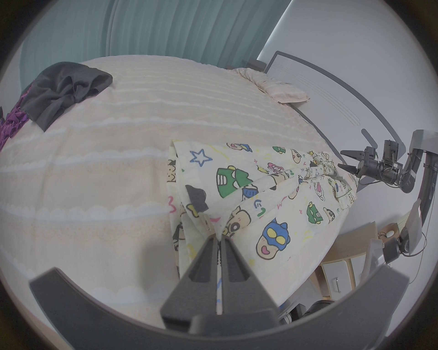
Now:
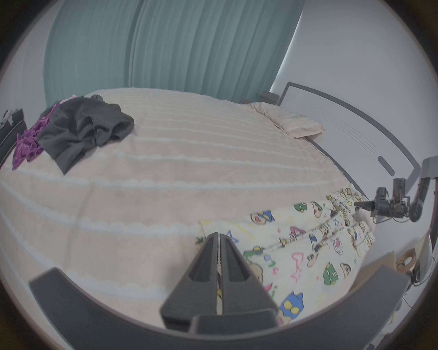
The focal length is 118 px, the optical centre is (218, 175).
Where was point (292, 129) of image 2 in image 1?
[277, 94]
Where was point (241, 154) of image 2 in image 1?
[220, 103]
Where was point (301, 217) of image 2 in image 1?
[280, 157]
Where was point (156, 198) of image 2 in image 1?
[131, 129]
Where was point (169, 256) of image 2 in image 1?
[140, 176]
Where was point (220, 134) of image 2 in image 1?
[200, 87]
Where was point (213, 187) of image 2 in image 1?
[189, 123]
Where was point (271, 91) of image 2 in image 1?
[258, 59]
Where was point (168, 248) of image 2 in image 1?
[139, 168]
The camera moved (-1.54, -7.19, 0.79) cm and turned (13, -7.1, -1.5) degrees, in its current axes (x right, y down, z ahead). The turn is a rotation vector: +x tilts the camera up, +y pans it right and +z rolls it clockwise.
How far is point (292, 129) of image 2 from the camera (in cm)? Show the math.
Same point in image 1: (277, 94)
Lens distortion: too large to triangulate
Estimated depth ≈ 70.9 cm
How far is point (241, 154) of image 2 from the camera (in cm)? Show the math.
Same point in image 1: (220, 103)
Lens distortion: too large to triangulate
Estimated depth ≈ 33.6 cm
